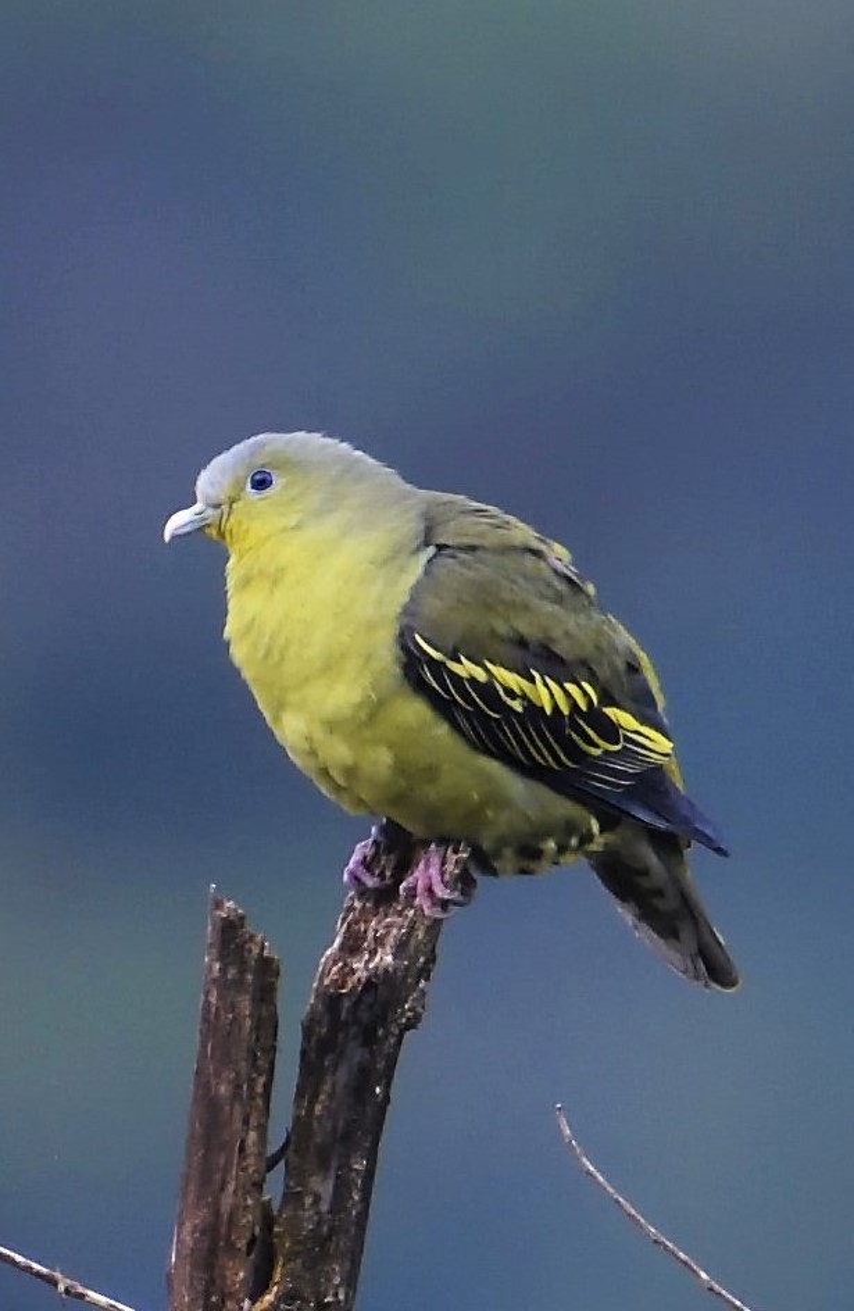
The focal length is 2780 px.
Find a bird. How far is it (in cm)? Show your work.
Location: (451, 686)
Edges: (214, 461), (735, 965)
Size in pixels = √((735 - 214)² + (965 - 461)²) = 725 px
Physical size ≈ 23.0 cm
Depth = focal length × physical size / size in pixels = 2780 × 23.0 / 725 = 88.2 cm
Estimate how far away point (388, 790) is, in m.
0.86
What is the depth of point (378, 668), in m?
0.85
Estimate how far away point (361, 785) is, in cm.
85.7
